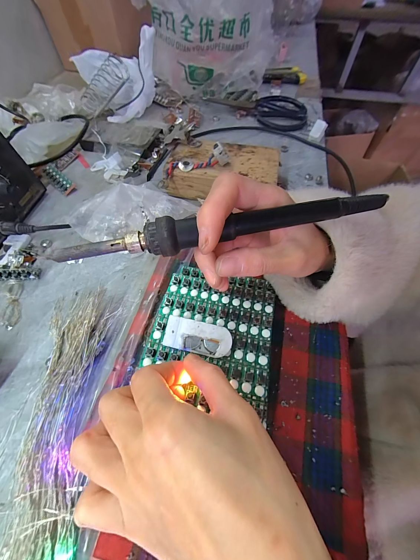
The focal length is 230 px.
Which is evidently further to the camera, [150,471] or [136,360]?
[136,360]

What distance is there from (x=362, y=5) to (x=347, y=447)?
174.2 cm

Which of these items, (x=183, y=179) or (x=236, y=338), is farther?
(x=183, y=179)

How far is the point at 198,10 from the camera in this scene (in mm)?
340

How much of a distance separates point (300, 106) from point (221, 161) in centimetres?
30.7

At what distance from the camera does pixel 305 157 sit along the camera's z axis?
0.387m

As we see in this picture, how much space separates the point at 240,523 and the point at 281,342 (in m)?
0.144

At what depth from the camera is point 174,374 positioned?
0.155m

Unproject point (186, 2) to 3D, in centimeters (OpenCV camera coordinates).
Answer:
(-3.3, -40.1, 33.8)

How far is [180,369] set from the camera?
6.22 inches

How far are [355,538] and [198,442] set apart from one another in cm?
14.8

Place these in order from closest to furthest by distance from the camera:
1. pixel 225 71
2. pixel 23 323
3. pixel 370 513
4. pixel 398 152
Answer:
1. pixel 23 323
2. pixel 370 513
3. pixel 225 71
4. pixel 398 152

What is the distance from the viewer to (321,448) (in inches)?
6.83

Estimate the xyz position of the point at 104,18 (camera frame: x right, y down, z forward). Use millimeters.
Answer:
(-210, -518, 464)

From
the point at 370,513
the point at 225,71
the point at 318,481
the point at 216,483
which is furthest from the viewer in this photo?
the point at 225,71

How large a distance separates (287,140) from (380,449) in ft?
1.526

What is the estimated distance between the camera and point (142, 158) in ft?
1.225

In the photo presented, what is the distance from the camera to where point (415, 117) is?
1.308 metres

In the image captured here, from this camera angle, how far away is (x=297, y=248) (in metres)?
0.153

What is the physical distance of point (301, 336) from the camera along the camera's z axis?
0.219 meters

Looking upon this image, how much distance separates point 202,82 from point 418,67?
1.500 meters

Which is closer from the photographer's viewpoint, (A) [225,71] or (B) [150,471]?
(B) [150,471]

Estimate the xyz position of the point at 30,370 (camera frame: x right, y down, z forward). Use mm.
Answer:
(-157, 80, 205)
